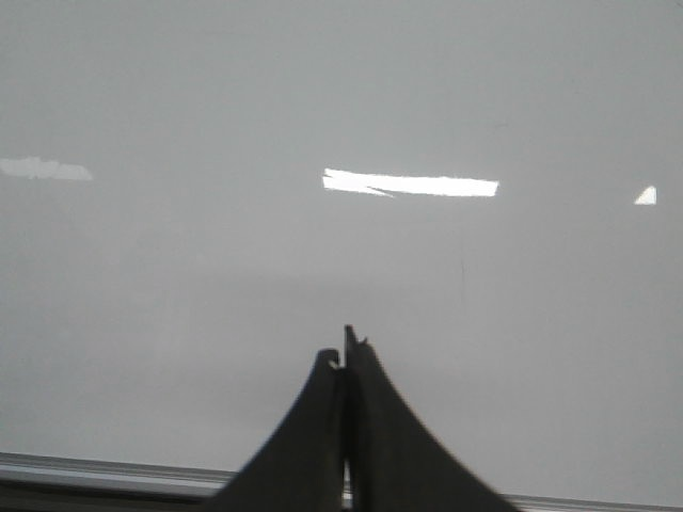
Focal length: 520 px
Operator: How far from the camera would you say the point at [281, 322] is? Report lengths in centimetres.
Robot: 36.1 centimetres
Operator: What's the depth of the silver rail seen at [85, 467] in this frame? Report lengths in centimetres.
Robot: 37.9 centimetres
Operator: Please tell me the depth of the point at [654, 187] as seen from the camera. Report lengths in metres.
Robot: 0.342 metres
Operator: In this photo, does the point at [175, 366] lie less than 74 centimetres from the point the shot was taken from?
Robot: Yes
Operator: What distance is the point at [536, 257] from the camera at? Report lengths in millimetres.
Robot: 350 millimetres
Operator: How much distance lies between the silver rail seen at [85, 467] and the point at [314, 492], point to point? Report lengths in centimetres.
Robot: 38.3 centimetres
